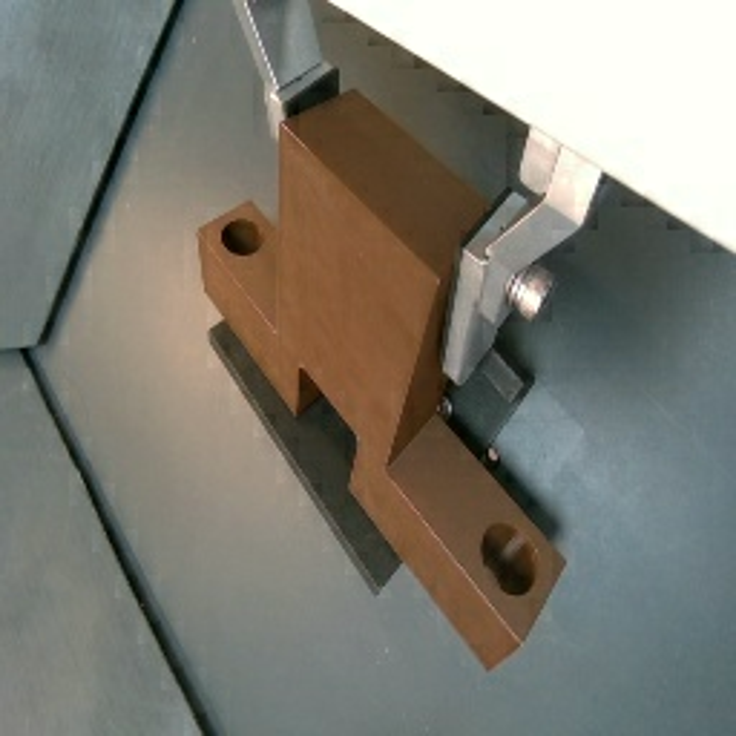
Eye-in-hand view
- What's the z-distance of pixel (392, 265) from the camera?
A) 17.6 cm B) 11.8 cm
- B) 11.8 cm
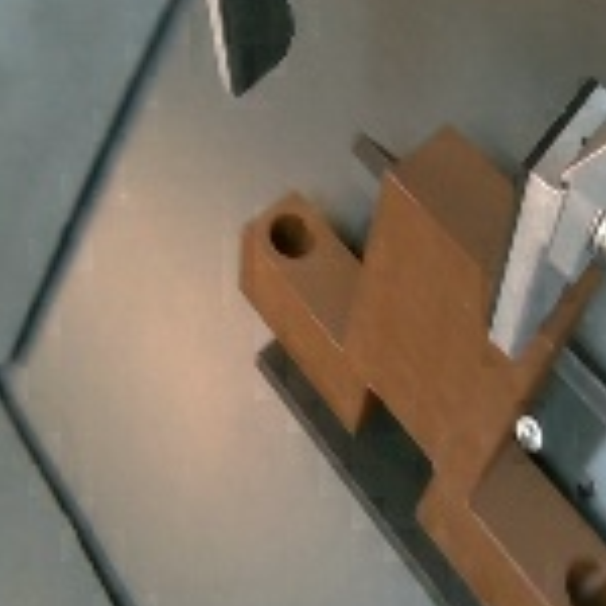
- What's the z-distance of pixel (305, 256) from the camera?
A) 27.9 cm B) 40.7 cm
- A) 27.9 cm
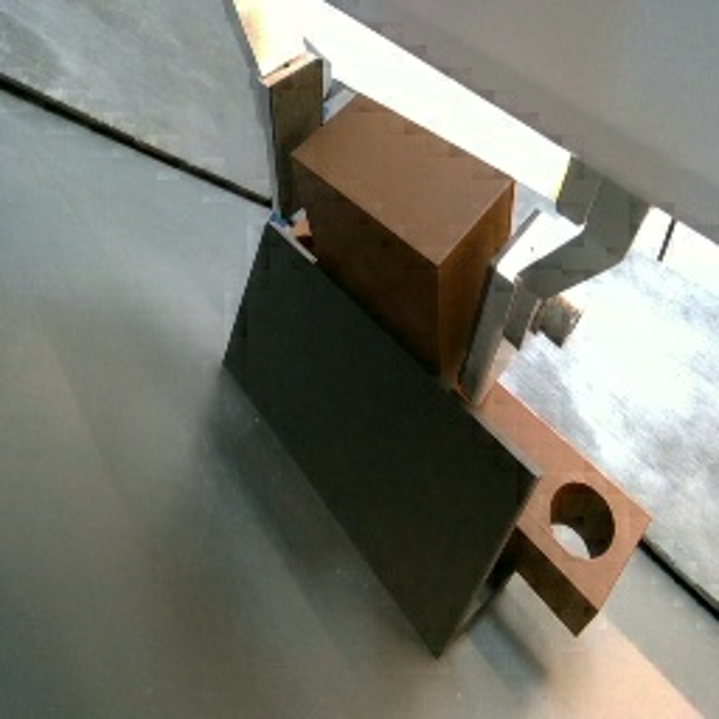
- What's the z-distance of pixel (68, 498) from the camera?
A) 10.0 cm B) 17.0 cm
- A) 10.0 cm
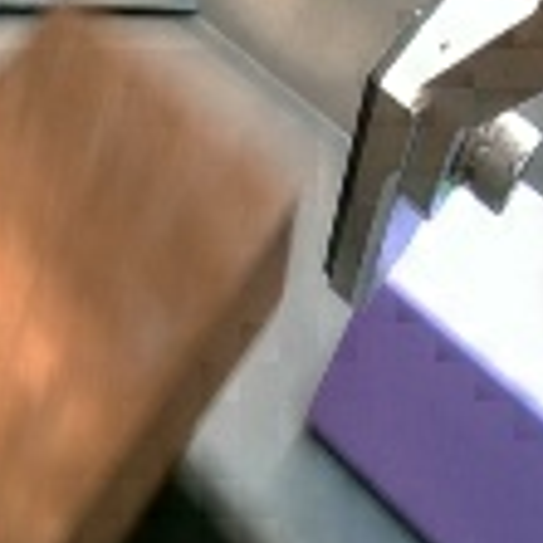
- What's the z-distance of pixel (203, 56) from the camera?
A) 53.6 cm B) 94.7 cm
- A) 53.6 cm
